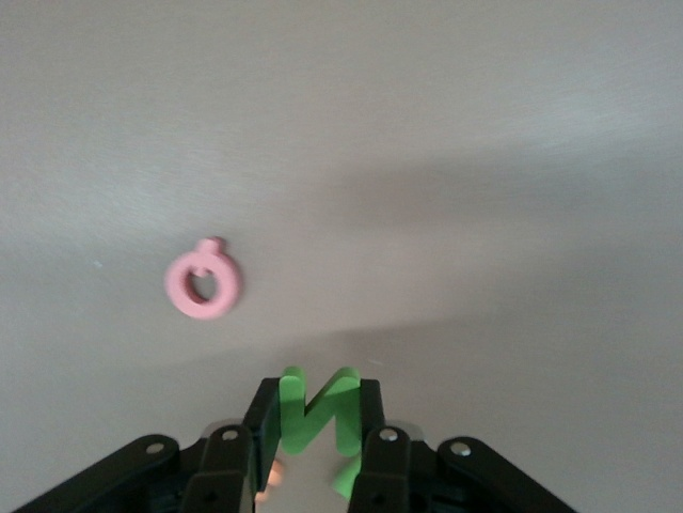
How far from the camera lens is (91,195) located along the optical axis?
0.198m

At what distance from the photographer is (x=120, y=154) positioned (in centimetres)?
19.5

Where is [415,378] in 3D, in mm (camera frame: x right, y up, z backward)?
(36, -60, -209)

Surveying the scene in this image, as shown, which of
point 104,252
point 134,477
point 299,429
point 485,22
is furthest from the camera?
point 104,252

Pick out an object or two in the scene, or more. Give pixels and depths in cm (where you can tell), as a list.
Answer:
- pink ring-shaped letter (204, 283)
- green N-shaped letter (316, 408): 15.5 cm

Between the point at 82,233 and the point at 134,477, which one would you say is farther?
the point at 82,233

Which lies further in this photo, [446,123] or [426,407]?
[426,407]

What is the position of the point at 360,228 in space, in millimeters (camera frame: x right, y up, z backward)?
(7, 16, -197)

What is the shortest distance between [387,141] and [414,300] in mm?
77

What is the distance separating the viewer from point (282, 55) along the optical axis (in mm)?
186

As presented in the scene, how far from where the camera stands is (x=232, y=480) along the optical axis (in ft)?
0.297

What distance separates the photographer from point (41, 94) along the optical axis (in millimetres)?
191

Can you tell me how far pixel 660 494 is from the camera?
21.6cm

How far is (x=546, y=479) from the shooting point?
0.217m

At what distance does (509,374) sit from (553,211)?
8.3 cm

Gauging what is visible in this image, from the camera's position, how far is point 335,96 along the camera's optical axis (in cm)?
18.8

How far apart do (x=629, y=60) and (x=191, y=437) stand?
279 mm

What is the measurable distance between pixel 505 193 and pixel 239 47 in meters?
0.139
